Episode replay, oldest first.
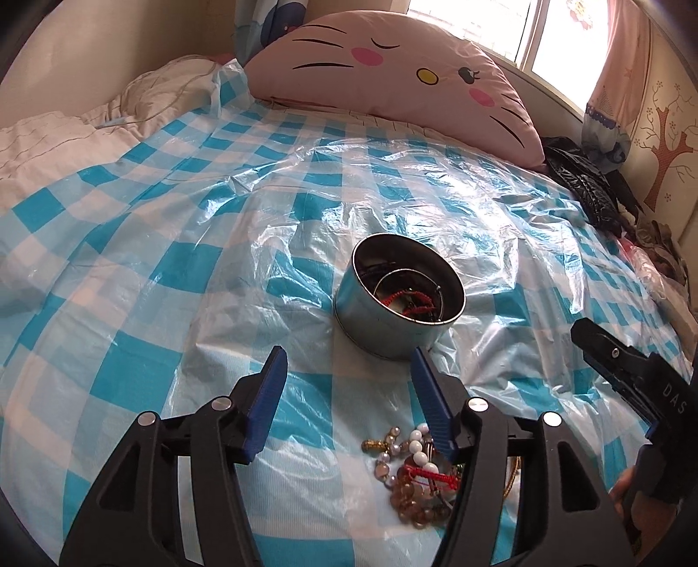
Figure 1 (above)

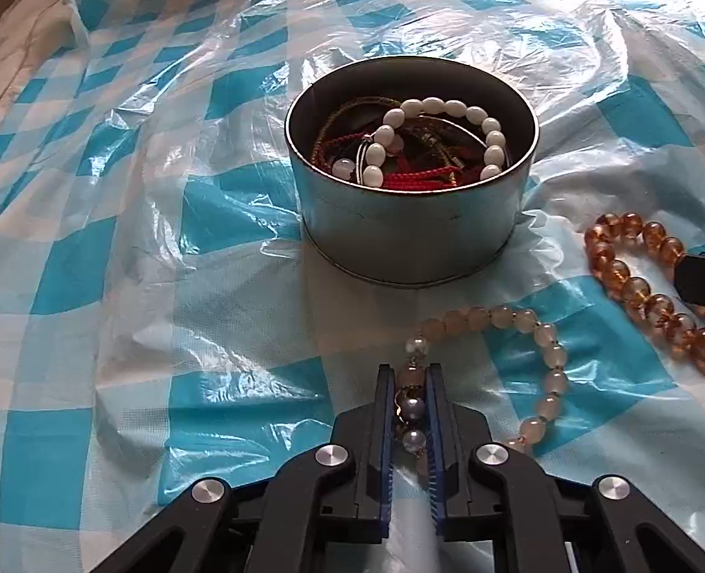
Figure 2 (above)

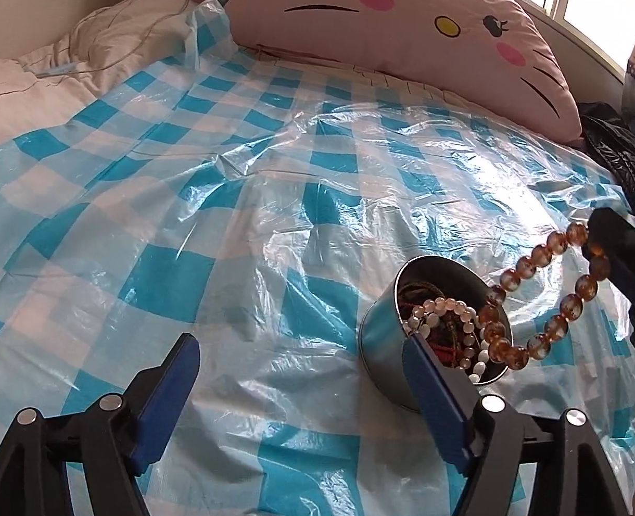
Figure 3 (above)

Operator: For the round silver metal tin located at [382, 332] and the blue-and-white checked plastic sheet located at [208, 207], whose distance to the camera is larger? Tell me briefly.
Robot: The blue-and-white checked plastic sheet.
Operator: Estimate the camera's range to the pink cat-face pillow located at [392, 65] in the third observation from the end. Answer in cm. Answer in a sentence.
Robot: It's 61.1 centimeters away.
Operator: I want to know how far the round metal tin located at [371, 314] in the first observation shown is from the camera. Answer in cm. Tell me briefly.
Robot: Maybe 17.9 centimeters.
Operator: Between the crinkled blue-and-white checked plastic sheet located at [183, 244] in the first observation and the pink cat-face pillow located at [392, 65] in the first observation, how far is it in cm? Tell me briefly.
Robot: Approximately 79.7 centimeters.
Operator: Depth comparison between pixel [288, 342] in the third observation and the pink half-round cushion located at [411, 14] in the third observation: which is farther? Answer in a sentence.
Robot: I'd go with the pink half-round cushion located at [411, 14] in the third observation.
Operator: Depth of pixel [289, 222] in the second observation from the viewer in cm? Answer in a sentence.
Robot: It's about 17.3 centimeters away.
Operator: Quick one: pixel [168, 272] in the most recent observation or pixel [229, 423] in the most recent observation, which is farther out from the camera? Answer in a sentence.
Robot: Pixel [168, 272] in the most recent observation is deeper.
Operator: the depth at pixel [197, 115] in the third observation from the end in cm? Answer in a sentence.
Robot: It's about 40.8 centimeters away.
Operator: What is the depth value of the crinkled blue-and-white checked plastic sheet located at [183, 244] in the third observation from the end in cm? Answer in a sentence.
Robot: That's 22.2 centimeters.
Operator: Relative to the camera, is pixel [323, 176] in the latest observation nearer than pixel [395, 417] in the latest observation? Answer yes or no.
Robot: no
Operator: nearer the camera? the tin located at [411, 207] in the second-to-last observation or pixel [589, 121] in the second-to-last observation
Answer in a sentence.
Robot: It's the tin located at [411, 207] in the second-to-last observation.
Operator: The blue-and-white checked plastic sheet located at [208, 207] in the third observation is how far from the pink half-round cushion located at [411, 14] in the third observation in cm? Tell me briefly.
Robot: Best guess: 74.1 centimeters.
